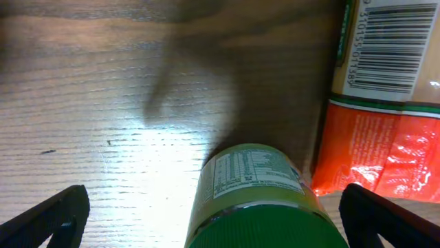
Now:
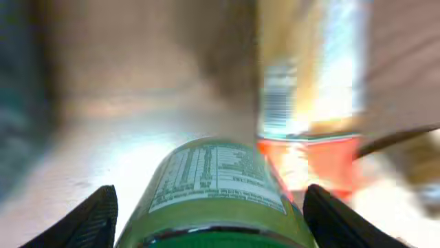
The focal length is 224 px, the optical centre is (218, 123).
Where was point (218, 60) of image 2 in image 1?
out of view
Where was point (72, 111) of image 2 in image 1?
[30, 39]
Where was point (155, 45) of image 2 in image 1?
out of view
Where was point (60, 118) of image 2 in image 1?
[12, 49]
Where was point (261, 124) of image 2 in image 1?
[341, 82]
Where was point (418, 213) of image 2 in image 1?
out of view
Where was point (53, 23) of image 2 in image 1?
out of view
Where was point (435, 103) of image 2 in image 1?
out of view
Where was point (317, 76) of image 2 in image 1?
out of view
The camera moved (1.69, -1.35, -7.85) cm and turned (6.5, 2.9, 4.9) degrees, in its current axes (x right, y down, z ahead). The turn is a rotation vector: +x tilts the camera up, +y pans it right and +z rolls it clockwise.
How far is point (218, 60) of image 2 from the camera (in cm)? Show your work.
In image 1: out of view, so can't triangulate
Depth ≈ 20.0 cm
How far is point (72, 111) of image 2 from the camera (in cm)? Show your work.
In image 1: (30, 39)
Lens distortion: small
With the camera's turn undone = (30, 39) rotated by (-6.5, -2.9, -4.9) degrees = (11, 81)
Disparity in x = 11 - 72 = -61 px
Pixels from centre = 11 - 218 = -207 px
Depth = (focal length · move right - pixels from centre · move ahead) / disparity = (224 · 1.69 - (-207) · (-7.85)) / (-61) = (378.56 - 1624.95) / (-61) = -1246.39 / (-61) = 20.4 cm
